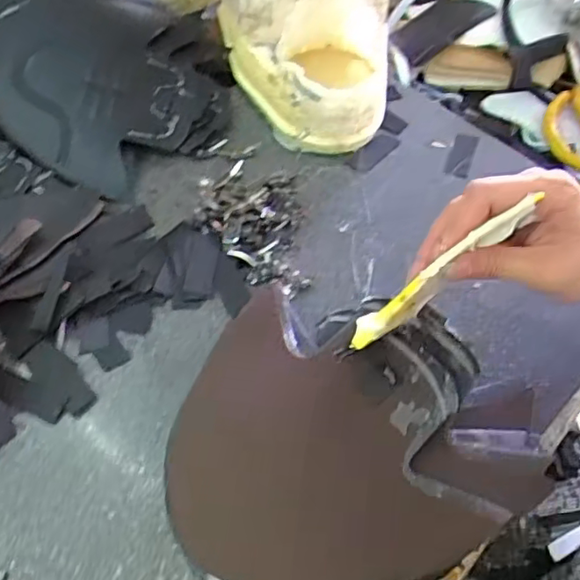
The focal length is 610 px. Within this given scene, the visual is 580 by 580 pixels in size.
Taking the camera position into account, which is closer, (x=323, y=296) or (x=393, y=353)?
(x=393, y=353)

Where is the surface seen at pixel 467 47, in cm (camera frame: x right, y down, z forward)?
(17.0, -23.3, 59.1)

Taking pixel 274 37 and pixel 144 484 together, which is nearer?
pixel 144 484

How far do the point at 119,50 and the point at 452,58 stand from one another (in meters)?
0.310

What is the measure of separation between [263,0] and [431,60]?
7.13 inches

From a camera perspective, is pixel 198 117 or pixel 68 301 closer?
pixel 68 301

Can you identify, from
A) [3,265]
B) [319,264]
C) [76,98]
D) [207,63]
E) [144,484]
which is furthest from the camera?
[207,63]

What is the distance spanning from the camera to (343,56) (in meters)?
0.547

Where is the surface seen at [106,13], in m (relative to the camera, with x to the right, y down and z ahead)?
(-0.160, -0.241, 0.537)

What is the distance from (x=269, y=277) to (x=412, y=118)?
0.224 m

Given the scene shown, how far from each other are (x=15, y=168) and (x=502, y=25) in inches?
19.09

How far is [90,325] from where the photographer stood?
43.0 centimetres

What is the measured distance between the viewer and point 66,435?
0.386m

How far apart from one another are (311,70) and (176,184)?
16.2 centimetres

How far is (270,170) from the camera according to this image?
20.40 inches

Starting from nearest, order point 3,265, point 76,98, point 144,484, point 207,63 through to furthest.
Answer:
point 144,484 → point 3,265 → point 76,98 → point 207,63

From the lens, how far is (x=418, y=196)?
51.6 centimetres

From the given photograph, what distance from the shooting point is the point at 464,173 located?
0.531 metres

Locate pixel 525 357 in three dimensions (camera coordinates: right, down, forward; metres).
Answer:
(0.166, 0.048, 0.434)

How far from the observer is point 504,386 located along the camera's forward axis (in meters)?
0.409

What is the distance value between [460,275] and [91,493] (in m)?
0.250

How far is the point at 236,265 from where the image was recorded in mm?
457

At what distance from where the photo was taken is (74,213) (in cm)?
47.1
